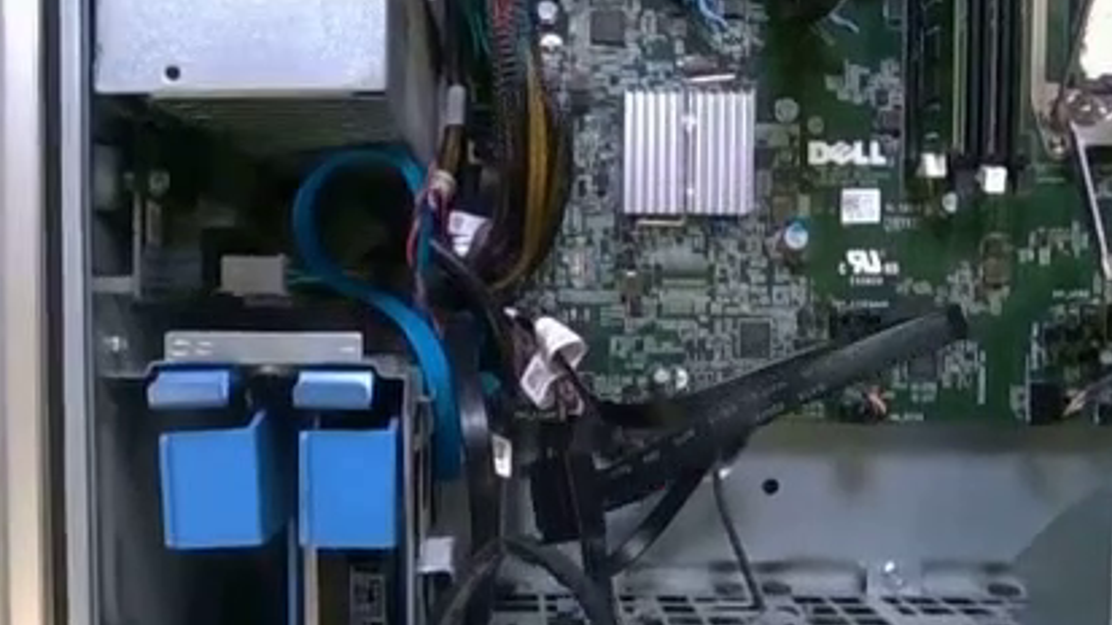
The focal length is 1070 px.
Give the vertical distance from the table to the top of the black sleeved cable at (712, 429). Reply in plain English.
It reaches 0.024 meters.
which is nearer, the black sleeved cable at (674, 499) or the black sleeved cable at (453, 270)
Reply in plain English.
I'd say the black sleeved cable at (453, 270).
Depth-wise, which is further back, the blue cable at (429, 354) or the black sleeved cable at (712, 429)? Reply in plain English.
The black sleeved cable lies farther out.
